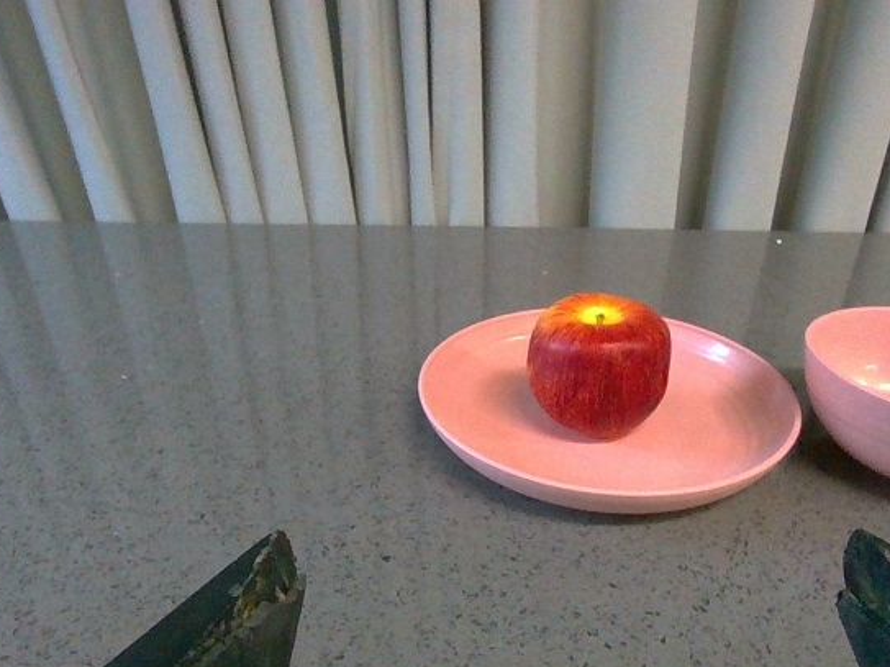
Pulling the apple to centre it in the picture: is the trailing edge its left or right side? right
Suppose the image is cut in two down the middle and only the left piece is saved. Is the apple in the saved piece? no
